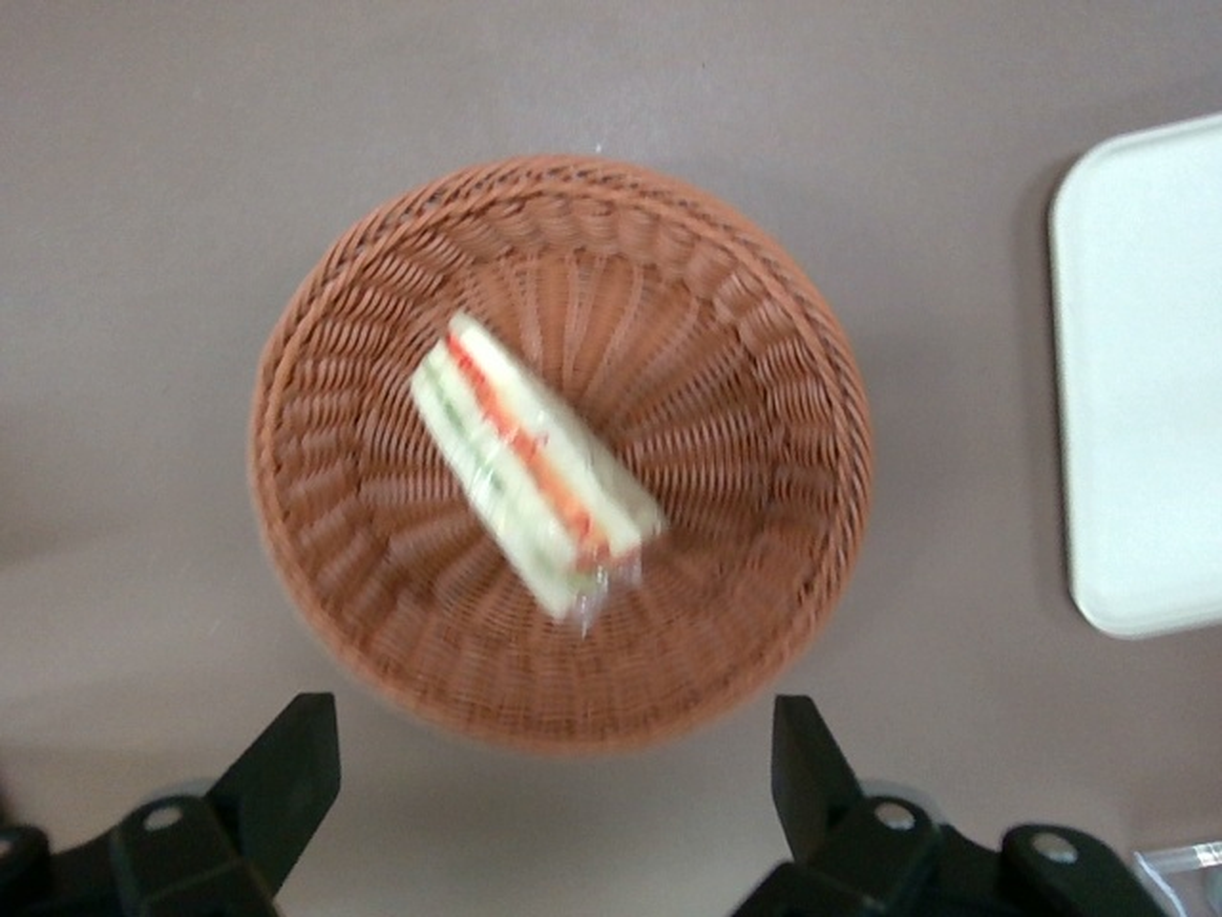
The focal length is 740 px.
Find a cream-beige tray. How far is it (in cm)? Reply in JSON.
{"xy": [1148, 383], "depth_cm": 38.8}
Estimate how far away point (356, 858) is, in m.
0.472
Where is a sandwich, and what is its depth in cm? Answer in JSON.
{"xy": [531, 469], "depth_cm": 30.1}
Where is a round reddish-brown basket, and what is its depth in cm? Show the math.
Location: (743, 383)
Opposite edges: (317, 264), (807, 642)
Size in the image = √((807 - 317)² + (642 - 264)²) = 619 px
Real size ≈ 28.9 cm
Depth = focal length × real size / size in the image = 740 × 28.9 / 619 = 34.5 cm
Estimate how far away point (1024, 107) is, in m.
0.354
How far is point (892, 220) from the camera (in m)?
0.368
